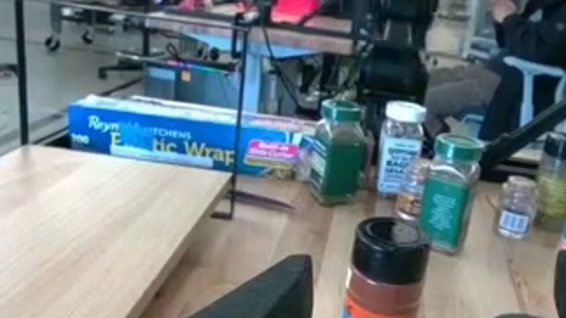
**distance from camera to point (130,149) in mm? A rough figure will do. Don't use digits.**
six hundred eighty-seven millimetres

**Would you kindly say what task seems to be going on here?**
A robot or hand-held gripper seems to be handling or arranging the jars on the table.

**From the camera, how far is the spot located at (383,304) in mm? A rough figure will do. Don't use digits.**
three hundred nine millimetres

**If you measured from the camera, would point (114,76) or point (512,224) be closer?**
point (512,224)

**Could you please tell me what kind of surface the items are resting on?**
A light wooden tabletop

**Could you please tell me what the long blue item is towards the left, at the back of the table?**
It is a box of Reynolds Kitchens plastic wrap.

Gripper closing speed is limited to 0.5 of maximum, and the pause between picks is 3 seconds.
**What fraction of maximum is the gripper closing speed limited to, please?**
0.5 of maximum

